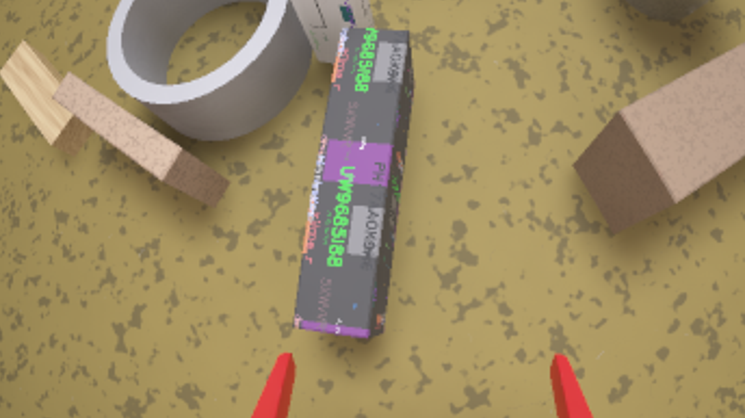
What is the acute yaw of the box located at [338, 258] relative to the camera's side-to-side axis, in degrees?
82
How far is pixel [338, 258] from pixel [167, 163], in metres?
0.079
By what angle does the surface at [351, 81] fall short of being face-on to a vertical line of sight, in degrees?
0
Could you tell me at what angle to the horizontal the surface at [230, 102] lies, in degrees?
90
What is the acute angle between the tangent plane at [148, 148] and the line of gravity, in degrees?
90
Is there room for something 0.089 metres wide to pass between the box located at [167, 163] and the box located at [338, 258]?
No
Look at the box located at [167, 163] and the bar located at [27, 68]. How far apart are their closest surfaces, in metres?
0.011
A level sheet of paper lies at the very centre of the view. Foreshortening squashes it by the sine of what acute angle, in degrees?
76
